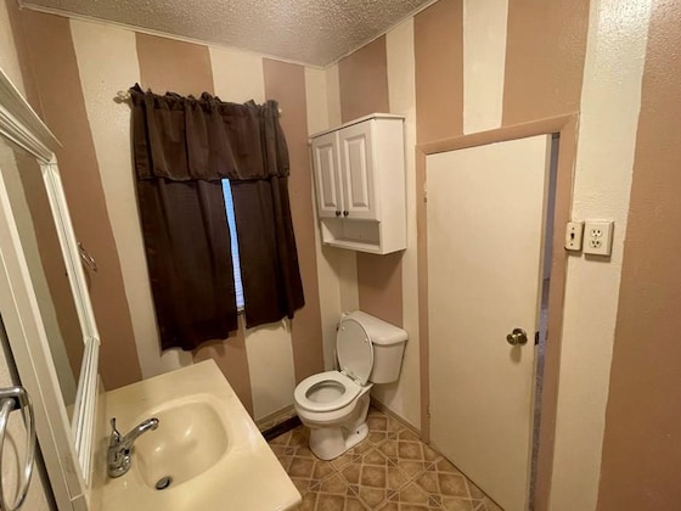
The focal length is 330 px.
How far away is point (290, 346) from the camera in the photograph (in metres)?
2.27

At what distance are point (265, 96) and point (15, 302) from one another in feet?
5.89

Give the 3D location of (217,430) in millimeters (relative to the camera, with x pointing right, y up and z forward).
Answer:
(-471, -661, 1233)

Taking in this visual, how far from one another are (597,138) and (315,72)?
1646mm

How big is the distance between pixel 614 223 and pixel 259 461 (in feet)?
4.50

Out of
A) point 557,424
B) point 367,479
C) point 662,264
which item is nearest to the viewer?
point 662,264

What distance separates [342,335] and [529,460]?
45.6 inches

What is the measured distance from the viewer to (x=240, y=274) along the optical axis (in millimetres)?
1990

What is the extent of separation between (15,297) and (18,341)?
0.07 m

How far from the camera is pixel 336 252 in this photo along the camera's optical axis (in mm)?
2373

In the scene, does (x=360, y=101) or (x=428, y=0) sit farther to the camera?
(x=360, y=101)

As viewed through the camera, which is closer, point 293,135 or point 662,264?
point 662,264

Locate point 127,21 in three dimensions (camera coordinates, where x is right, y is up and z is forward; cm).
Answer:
(-100, 109, 152)

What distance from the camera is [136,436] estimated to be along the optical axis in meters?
1.04

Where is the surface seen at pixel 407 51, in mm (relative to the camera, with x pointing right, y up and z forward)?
(330, 1010, 1662)

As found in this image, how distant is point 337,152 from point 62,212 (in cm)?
130

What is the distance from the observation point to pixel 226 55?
5.99 ft

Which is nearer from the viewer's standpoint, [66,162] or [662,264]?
[662,264]

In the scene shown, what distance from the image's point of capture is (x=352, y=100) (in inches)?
80.0

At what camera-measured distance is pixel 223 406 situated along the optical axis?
128 centimetres

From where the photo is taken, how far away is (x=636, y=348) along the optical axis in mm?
1124

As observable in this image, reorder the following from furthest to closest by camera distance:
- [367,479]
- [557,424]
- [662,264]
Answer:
[367,479]
[557,424]
[662,264]

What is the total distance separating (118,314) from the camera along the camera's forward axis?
166 cm
